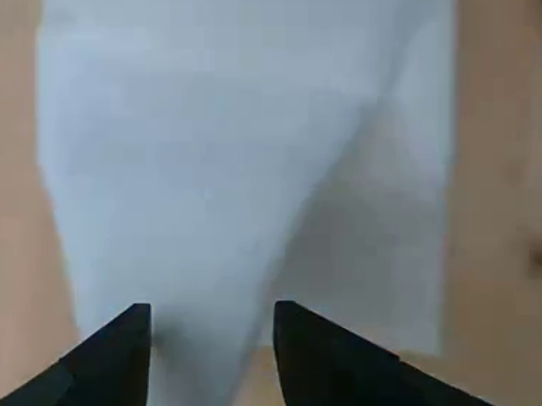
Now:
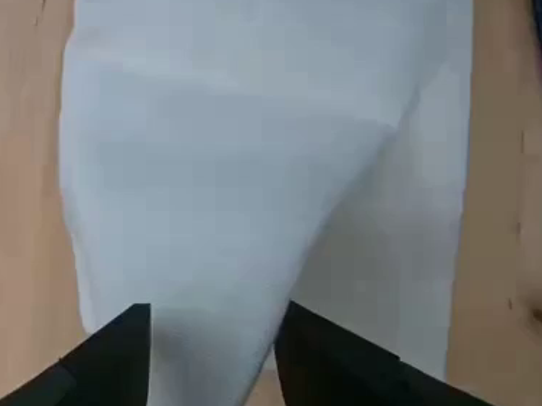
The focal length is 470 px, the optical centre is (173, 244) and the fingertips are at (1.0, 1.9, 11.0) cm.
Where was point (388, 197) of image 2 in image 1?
[374, 166]
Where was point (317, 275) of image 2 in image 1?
[304, 248]
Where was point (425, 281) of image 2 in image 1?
[414, 248]
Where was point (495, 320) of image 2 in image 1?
[495, 269]
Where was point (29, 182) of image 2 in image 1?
[18, 149]
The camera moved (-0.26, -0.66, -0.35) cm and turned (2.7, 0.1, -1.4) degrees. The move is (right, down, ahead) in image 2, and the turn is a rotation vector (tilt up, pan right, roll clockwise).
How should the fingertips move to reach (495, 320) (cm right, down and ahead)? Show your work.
Same point in image 1: (495, 269)
Lens distortion: small
With the camera's turn undone = (495, 269) rotated by (-2.7, -0.1, 1.4) degrees = (494, 299)
Parallax in y = 299 - 320 = -21 px
Pixels from centre = 299 - 244 = 55 px
Depth = (focal length · move down - pixels from centre · move ahead) / parallax = (470 · (-0.66) - 55 · (-0.35)) / (-21) = (-310.2 - (-19.25)) / (-21) = -290.95 / (-21) = 13.9 cm
Right of the camera = (x - centre x) · depth / focal length = (495 - 173) · 13.9 / 470 = 9.5 cm
Down from the camera = (y - centre y) · depth / focal length = (320 - 244) · 13.9 / 470 = 2.2 cm
From the fingertips = (right, down, depth) - fingertips = (9.5, 2.2, 13.9) - (1.0, 1.9, 11.0) = (8.5, 0.3, 2.9) cm
Would closing now pinch that exact spot? no
